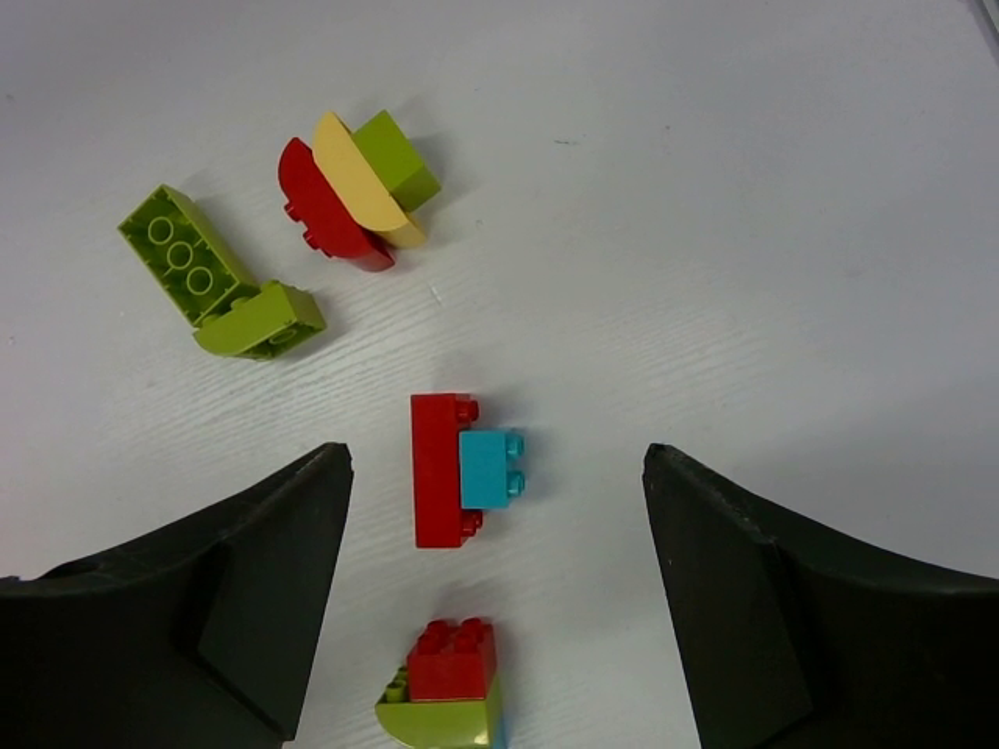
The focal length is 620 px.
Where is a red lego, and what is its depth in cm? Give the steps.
Position in the image: (334, 234)
Edge pixels: (279, 159), (365, 269)
Apparent span = √((365 - 279)² + (269 - 159)²) = 140 px
Real span ≈ 5.9 cm
Depth = focal length × real span / apparent span = 620 × 5.9 / 140 = 26.1 cm
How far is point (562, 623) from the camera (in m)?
0.271
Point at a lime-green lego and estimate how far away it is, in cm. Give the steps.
Position in the image: (383, 144)
Edge pixels: (368, 122), (424, 201)
Apparent span = √((424 - 368)² + (201 - 122)²) = 97 px
Real span ≈ 4.1 cm
Depth = focal length × real span / apparent span = 620 × 4.1 / 97 = 26.2 cm
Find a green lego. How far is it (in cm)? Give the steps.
Position in the image: (167, 233)
Edge pixels: (158, 280), (216, 233)
Apparent span = √((216 - 158)² + (280 - 233)²) = 75 px
Real span ≈ 3.5 cm
Depth = focal length × real span / apparent span = 620 × 3.5 / 75 = 28.9 cm
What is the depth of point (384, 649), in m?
0.282
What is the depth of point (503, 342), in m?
0.280
